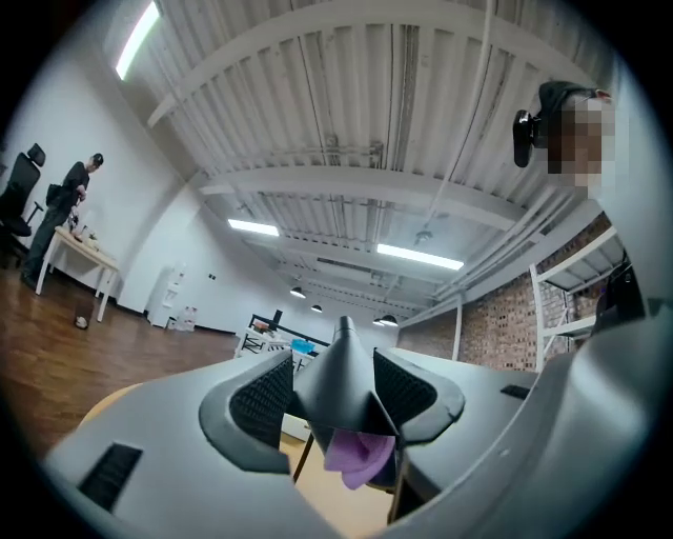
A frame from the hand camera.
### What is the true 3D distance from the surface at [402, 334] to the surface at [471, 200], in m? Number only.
4.936

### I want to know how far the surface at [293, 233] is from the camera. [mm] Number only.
3595

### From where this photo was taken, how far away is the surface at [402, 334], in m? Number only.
5.081

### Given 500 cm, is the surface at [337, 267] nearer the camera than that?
Yes.

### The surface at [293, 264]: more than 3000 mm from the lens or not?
Yes.

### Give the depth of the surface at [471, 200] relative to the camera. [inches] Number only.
51.9

